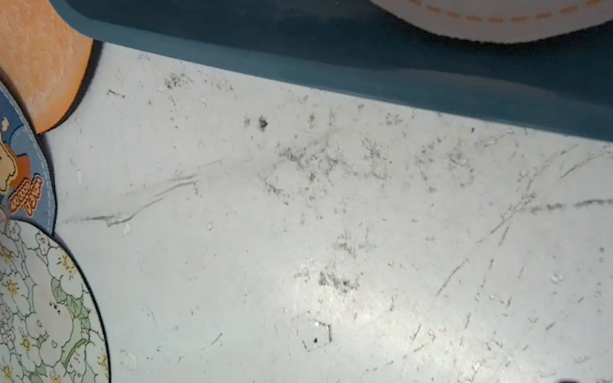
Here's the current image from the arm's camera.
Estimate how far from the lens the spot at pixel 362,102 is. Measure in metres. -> 0.216m
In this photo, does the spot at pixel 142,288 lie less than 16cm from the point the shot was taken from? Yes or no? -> no
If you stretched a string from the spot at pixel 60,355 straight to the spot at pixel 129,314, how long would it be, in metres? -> 0.104m
